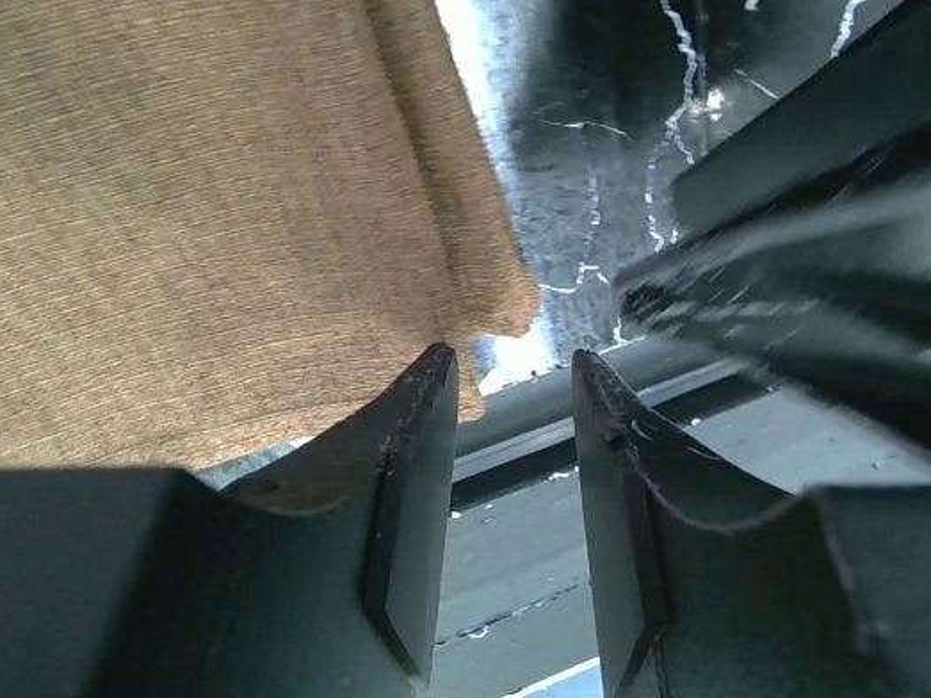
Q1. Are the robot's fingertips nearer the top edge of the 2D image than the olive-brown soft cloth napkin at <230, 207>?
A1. No

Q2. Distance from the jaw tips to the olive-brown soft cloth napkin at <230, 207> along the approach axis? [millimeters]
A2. Approximately 24 mm

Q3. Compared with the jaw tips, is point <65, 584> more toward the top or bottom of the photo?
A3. Bottom

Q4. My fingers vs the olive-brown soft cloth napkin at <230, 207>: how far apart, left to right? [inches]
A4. Left: 2.4 in

